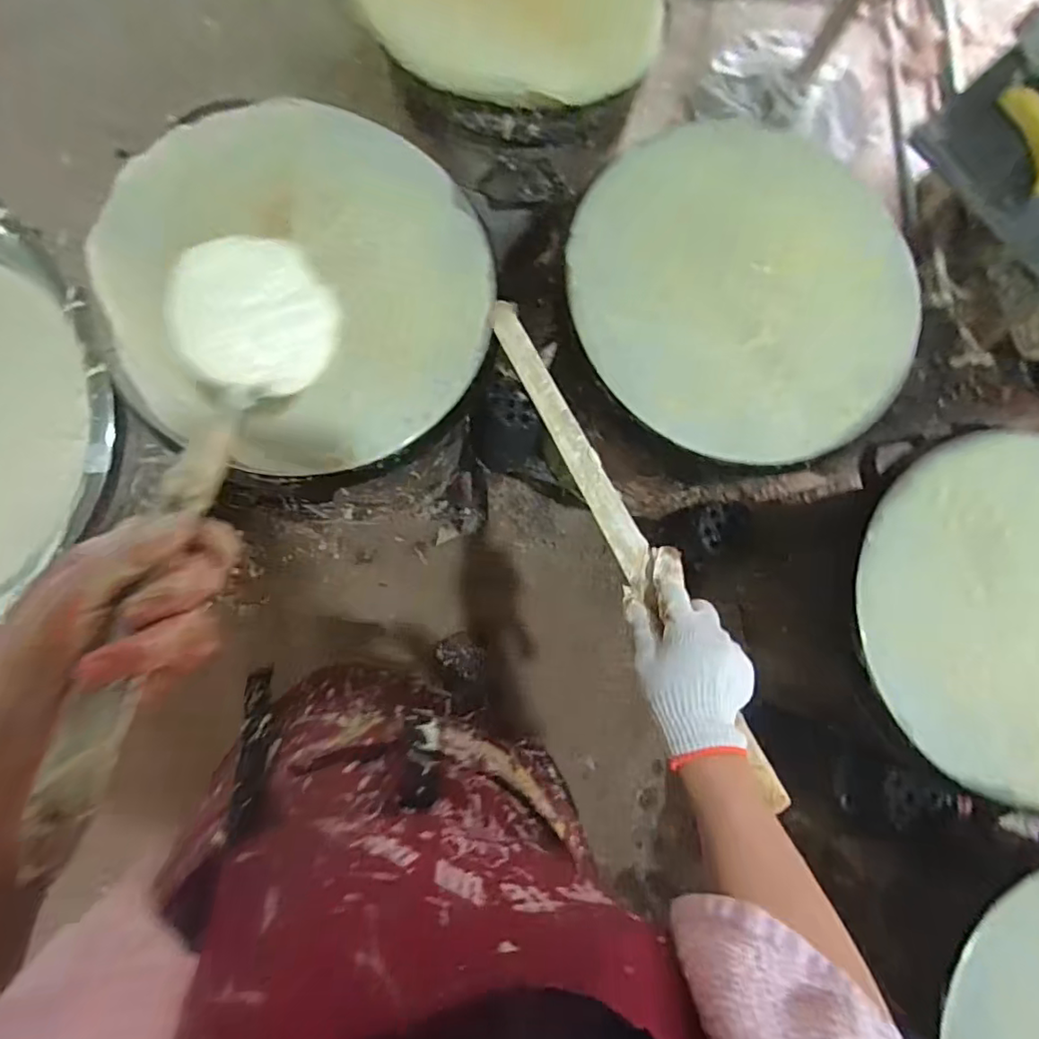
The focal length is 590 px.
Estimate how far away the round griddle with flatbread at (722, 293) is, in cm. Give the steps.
Opposite edges: (565, 293), (921, 293)
True size ≈ 38.6 cm
Size in pixels = 921 - 565 = 356 px
Depth = focal length · true size / size in pixels = 590 · 38.6 / 356 = 64.0 cm
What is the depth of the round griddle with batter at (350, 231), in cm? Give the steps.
Opposite edges: (87, 280), (495, 280)
True size ≈ 41.2 cm
Size in pixels = 495 - 87 = 408 px
Depth = focal length · true size / size in pixels = 590 · 41.2 / 408 = 59.6 cm
